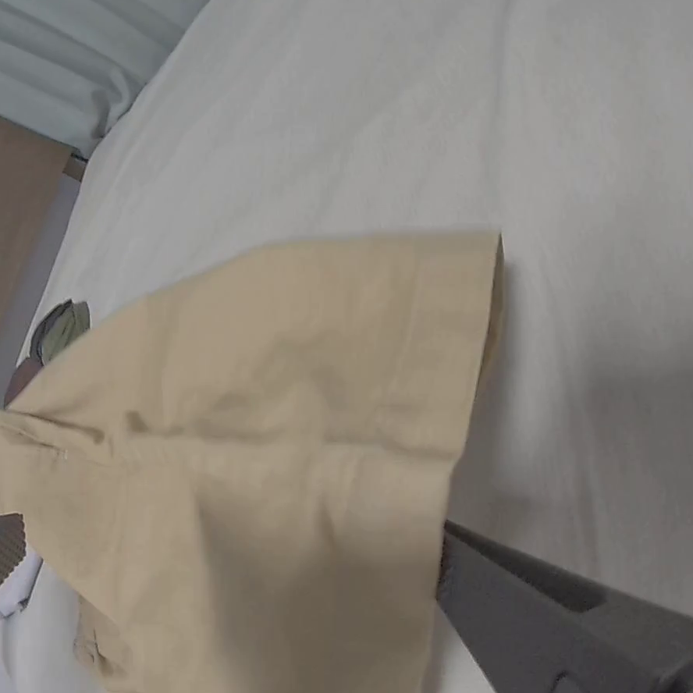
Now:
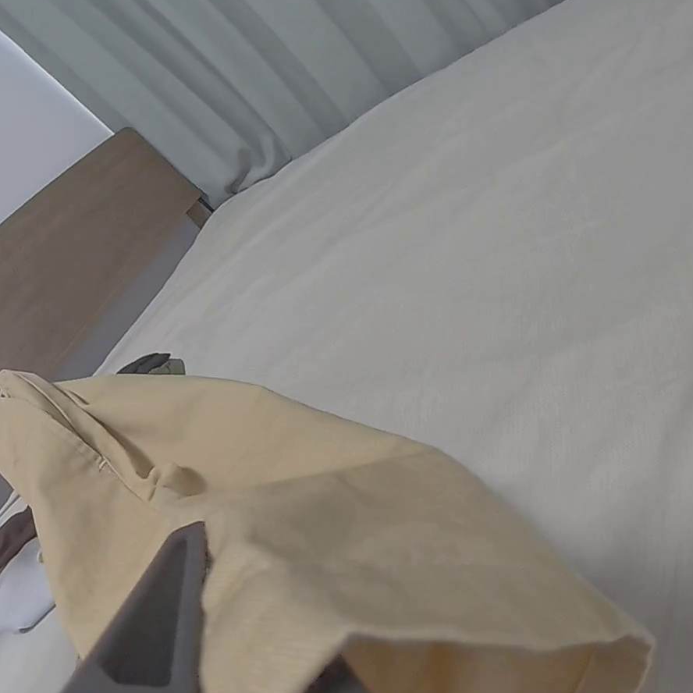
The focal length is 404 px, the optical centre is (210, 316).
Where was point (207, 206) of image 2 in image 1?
[81, 158]
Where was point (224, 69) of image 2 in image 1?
[51, 19]
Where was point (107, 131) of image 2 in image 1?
out of view
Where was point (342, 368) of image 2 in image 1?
[199, 234]
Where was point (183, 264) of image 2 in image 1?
[74, 220]
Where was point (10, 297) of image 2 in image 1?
out of view
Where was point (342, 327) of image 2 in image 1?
[195, 201]
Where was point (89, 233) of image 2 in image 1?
out of view
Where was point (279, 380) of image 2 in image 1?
[156, 272]
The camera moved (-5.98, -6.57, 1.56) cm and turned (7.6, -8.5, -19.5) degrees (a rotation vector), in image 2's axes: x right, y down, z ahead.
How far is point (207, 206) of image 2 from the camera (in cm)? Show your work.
Match in image 1: (81, 158)
Lens distortion: too large to triangulate
Depth ≈ 151.6 cm
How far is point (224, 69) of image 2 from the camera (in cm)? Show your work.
Match in image 1: (51, 19)
Lens distortion: too large to triangulate
Depth ≈ 110.9 cm
